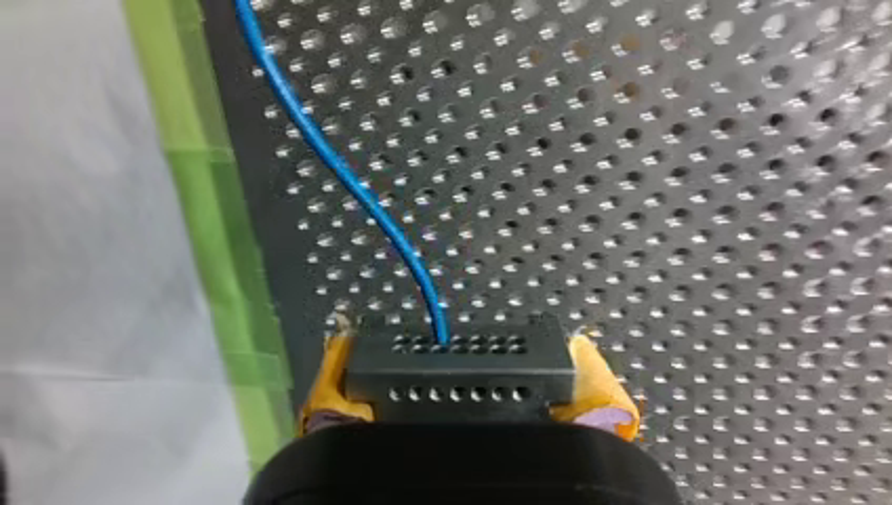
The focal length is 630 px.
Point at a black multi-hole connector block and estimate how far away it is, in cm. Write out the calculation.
Location: (491, 377)
Endpoints: (348, 369), (573, 369)
Size in the image = 573 − 348 = 225 px
Real size ≈ 4.0 cm
Distance = focal length × real size / size in the image = 630 × 4.0 / 225 = 11.2 cm
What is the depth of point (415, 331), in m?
0.125
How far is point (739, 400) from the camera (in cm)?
33.4
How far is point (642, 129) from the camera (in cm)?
28.5
